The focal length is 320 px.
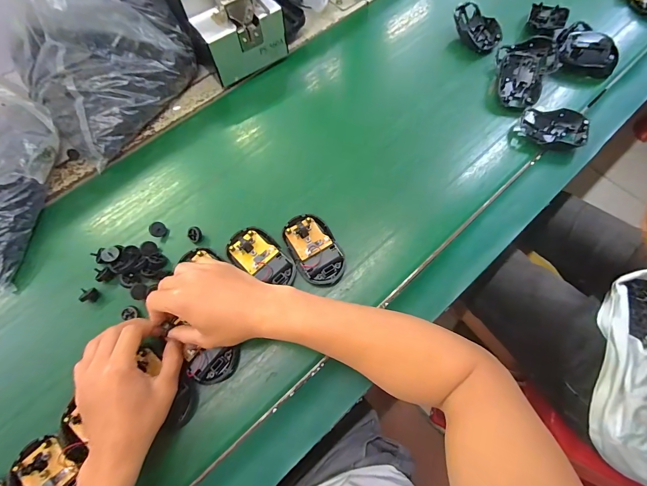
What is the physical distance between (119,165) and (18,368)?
0.303 m

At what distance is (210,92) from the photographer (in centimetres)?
51.4

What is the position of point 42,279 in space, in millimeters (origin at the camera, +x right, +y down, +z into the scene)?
(-360, 47, 413)

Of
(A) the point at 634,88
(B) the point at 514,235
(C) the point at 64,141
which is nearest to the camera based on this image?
(B) the point at 514,235

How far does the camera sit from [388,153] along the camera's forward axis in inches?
20.61

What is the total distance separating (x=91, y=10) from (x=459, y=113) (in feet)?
1.699

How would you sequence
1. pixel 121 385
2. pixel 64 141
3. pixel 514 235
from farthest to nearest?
1. pixel 64 141
2. pixel 514 235
3. pixel 121 385

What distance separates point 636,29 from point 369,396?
1.041 meters

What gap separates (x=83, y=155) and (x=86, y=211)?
8.8 centimetres

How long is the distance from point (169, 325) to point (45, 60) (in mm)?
397

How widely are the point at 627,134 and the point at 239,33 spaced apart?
1.739 m

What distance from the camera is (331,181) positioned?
0.535 meters

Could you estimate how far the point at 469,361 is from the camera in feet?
0.981

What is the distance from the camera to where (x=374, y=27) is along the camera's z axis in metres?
0.600

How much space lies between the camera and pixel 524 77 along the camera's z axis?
497mm

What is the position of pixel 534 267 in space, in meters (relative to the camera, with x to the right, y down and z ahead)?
(0.358, 0.042, 0.546)

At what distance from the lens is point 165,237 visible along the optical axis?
42.8 cm

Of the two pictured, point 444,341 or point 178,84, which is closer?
point 444,341

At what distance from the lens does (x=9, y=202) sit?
16.03 inches

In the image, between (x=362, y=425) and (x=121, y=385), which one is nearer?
(x=121, y=385)

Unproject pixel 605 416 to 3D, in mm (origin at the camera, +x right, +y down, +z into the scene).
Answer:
(413, 254, 471)

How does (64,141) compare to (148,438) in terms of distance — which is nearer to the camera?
(148,438)

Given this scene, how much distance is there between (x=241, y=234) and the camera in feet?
1.352
